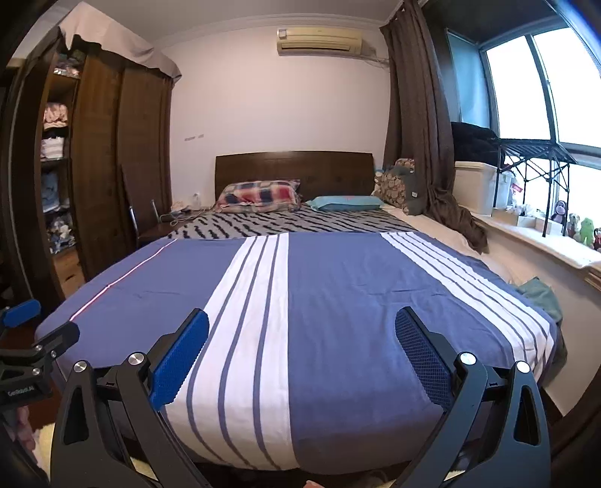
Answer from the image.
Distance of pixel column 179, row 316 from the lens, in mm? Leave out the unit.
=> 463
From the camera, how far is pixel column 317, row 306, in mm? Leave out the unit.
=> 508
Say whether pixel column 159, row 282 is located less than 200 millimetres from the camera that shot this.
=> no
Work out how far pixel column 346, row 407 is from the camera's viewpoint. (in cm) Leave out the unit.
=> 26.7
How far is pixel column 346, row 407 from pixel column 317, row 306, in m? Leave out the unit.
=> 0.261
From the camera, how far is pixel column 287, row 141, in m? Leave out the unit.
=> 1.993
